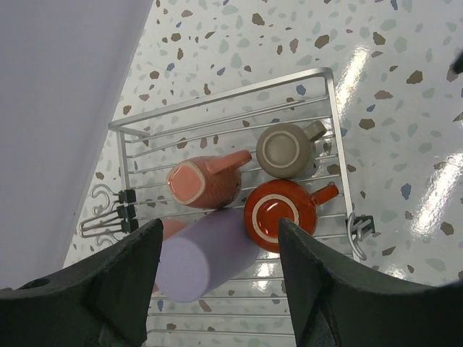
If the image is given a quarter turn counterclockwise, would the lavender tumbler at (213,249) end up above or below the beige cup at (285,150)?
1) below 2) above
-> 1
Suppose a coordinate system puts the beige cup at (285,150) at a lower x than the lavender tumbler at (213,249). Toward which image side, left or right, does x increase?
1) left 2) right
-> 1
